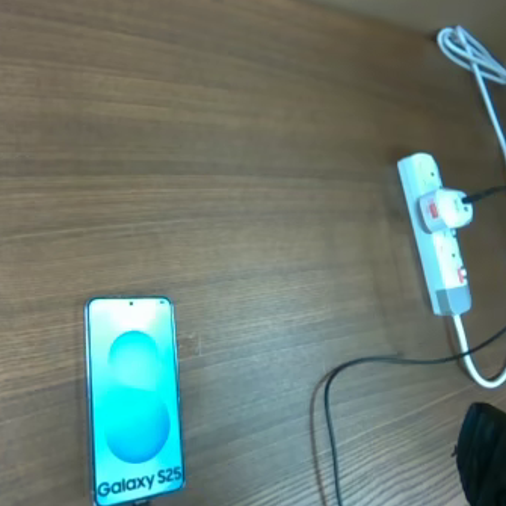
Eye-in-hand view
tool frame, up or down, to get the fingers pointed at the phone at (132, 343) Down
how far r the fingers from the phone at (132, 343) Roughly 28.4 cm
